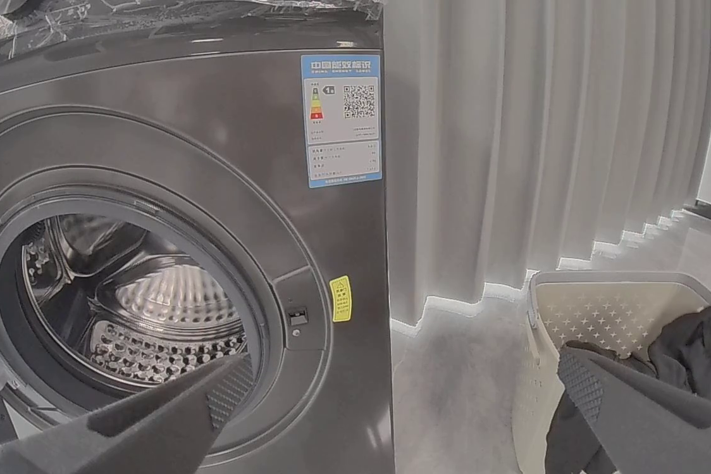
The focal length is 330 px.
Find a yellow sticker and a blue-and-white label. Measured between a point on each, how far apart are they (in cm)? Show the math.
Yellow sticker: pixel (341, 290), depth ≈ 31.6 cm
Blue-and-white label: pixel (341, 101), depth ≈ 26.2 cm
Gap across the image ≈ 17.2 cm
Depth gap = 31.6 − 26.2 = 5.4 cm
Straight-line distance = √(gap across the image² + depth gap²) = √(17.2² + 5.4²) = 18.0 cm
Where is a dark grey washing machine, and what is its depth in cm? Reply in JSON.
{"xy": [126, 125], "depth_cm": 20.5}
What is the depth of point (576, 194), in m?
1.14
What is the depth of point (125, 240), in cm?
47.4
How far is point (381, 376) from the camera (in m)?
0.38
